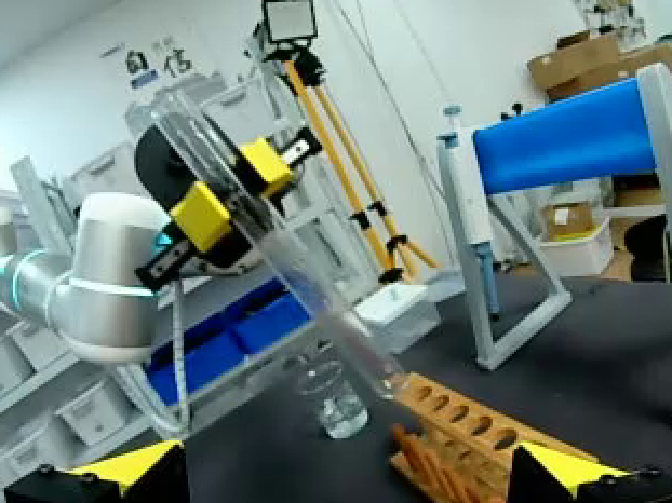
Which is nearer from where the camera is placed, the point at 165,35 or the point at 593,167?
the point at 593,167

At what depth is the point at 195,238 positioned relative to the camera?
21.4 cm

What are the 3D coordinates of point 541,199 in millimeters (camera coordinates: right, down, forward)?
(1465, -393, 3031)

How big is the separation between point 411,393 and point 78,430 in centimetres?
191.9

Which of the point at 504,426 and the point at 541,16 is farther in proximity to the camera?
the point at 541,16

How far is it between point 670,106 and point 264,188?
275 mm

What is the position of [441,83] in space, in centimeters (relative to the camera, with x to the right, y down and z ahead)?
(71.0, -116.1, 291.2)

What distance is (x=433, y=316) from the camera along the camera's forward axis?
0.72 metres

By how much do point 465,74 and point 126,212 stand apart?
3031 millimetres

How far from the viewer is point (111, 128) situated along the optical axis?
7.350 feet

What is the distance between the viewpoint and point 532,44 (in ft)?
10.58

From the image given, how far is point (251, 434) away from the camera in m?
0.68

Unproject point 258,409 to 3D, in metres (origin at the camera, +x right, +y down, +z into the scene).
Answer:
(-0.140, 0.277, 0.766)

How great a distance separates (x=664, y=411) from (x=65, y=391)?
2.54 m

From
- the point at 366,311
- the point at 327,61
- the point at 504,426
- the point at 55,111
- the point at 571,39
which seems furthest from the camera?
the point at 571,39

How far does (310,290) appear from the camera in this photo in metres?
0.23

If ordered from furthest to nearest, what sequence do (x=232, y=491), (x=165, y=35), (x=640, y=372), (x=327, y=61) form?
1. (x=327, y=61)
2. (x=165, y=35)
3. (x=232, y=491)
4. (x=640, y=372)

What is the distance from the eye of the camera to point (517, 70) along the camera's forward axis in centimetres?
315.1

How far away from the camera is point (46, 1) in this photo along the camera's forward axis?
1.77m

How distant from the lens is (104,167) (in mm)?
1732

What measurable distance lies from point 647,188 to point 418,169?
1736 mm

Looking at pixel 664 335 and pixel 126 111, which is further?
pixel 126 111

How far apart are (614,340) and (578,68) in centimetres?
323.9
